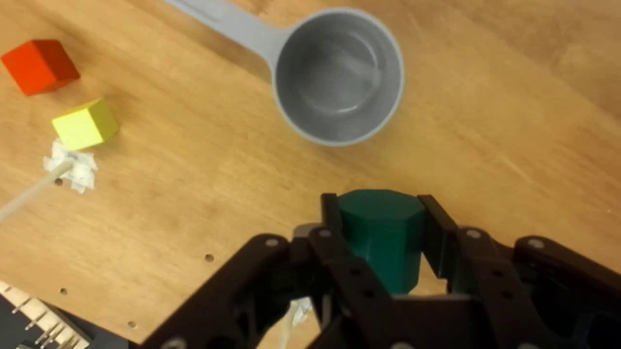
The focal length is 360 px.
**How far do you reckon the dark green block at [385, 242] is from the spot at pixel [341, 264]? Answer in a sentence.**
The dark green block at [385, 242] and the spot at pixel [341, 264] are 1.8 inches apart.

**Could you estimate how far the spot at pixel [21, 216] is from the camera? Answer in a sentence.**
Measured from the camera, the spot at pixel [21, 216] is 14.0 inches away.

**Where in the image can you see the grey measuring cup?**
[335, 134]

**Point to a yellow block.**
[85, 126]

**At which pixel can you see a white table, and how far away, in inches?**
I can't answer that: there isn't a white table in the photo.

